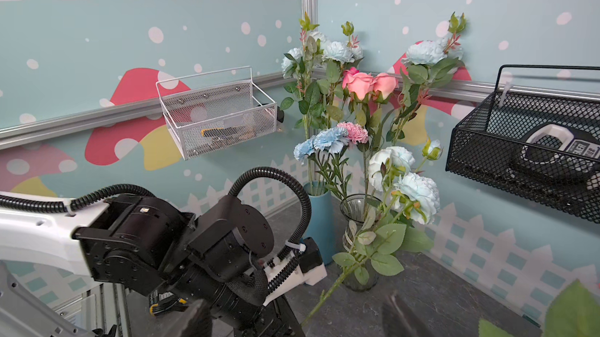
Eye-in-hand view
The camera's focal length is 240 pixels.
[INFO] the blue carnation at pixel (332, 138) left-right relation to gripper: Right.
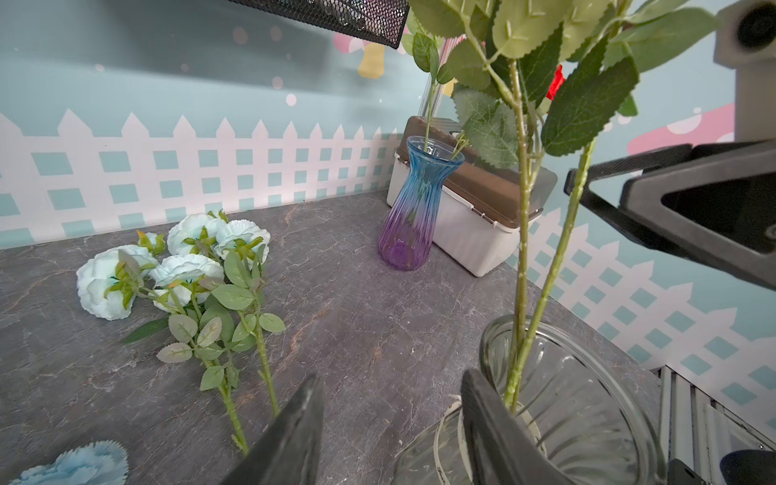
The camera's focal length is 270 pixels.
[INFO] the small blue carnation left-right relation to gripper: Left.
